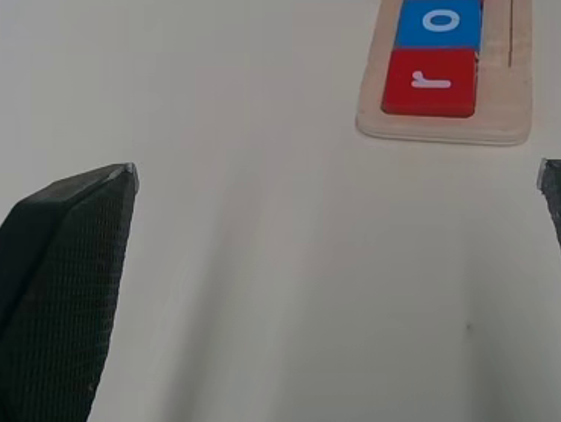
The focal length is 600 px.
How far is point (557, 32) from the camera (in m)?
0.216
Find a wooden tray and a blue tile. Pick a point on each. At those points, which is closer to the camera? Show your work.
Wooden tray: pixel (499, 120), depth ≈ 19.3 cm
Blue tile: pixel (432, 22), depth ≈ 22.1 cm
Compare the depths: 19.3 < 22.1
Closer to the camera: wooden tray
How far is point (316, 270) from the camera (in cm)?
17.2
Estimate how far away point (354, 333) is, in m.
0.158
